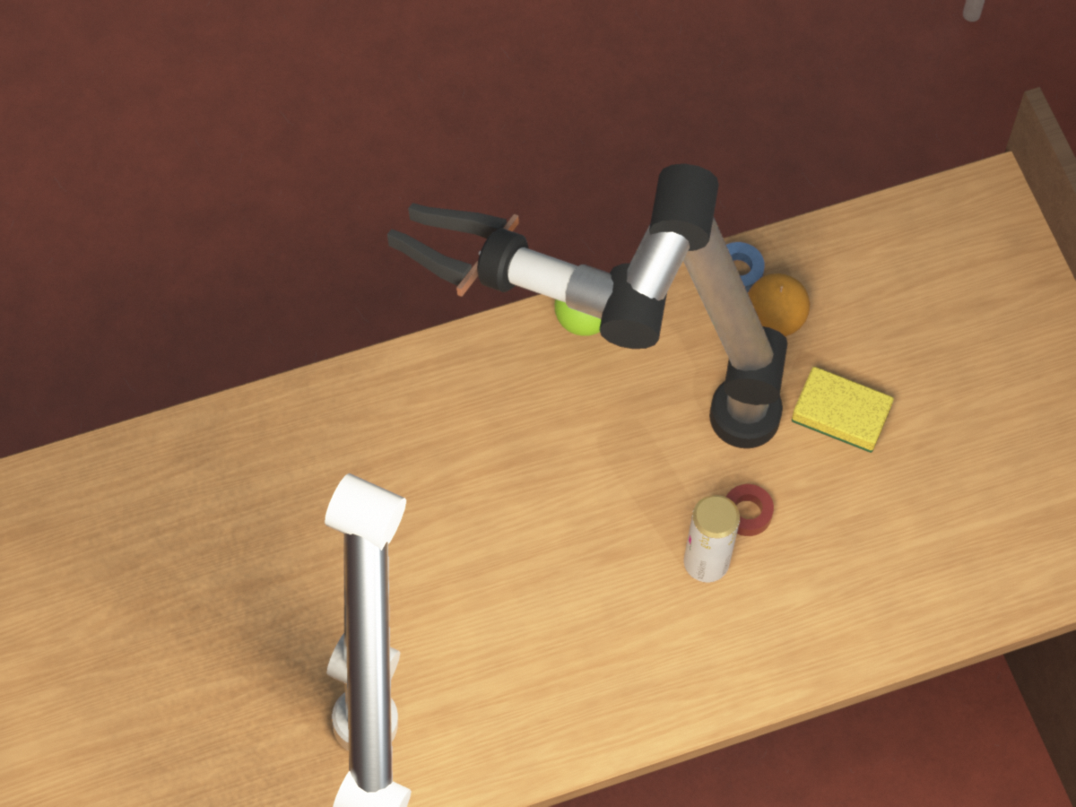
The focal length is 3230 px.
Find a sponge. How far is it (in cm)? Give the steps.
Pixel: (842, 409)
Edges: (801, 393), (884, 425)
Span in pixels = √((884 - 801)² + (425 - 393)²) = 89 px
Physical span ≈ 10.4 cm
Distance from the camera = focal length · physical span / span in pixels = 3230 · 10.4 / 89 = 377.4 cm
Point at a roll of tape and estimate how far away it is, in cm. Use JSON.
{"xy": [760, 501], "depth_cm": 374.7}
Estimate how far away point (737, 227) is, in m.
4.931
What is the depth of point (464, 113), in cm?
500.2
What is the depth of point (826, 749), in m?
4.561
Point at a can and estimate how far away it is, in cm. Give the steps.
Pixel: (711, 538)
Edges: (688, 533), (733, 543)
Span in pixels = √((733 - 688)² + (543 - 533)²) = 46 px
Physical span ≈ 5.1 cm
Distance from the camera = focal length · physical span / span in pixels = 3230 · 5.1 / 46 = 358.1 cm
